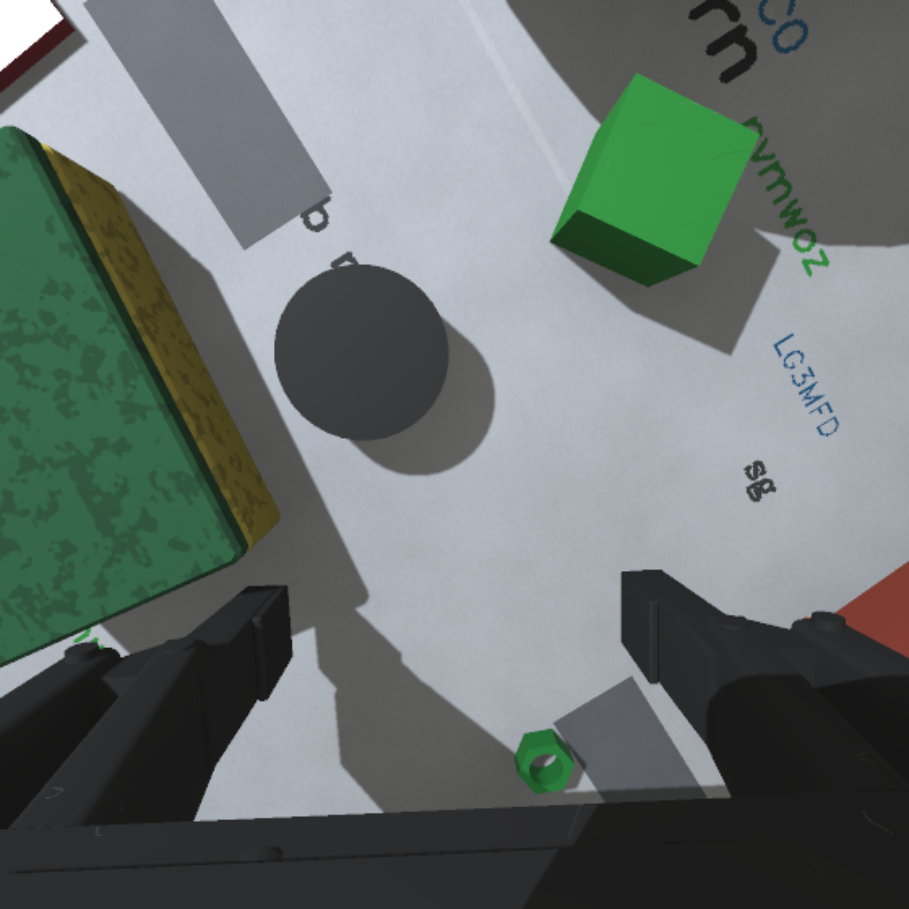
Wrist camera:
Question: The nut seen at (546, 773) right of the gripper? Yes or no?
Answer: yes

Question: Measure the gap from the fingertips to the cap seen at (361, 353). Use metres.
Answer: ~0.061 metres

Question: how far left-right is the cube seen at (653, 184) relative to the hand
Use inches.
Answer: right by 1.5 inches

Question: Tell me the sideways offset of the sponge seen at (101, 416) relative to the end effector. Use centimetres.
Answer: left by 6.5 centimetres

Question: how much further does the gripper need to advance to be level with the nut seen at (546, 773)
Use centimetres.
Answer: ~1.7 centimetres

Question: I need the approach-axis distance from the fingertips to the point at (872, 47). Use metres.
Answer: ~0.017 metres

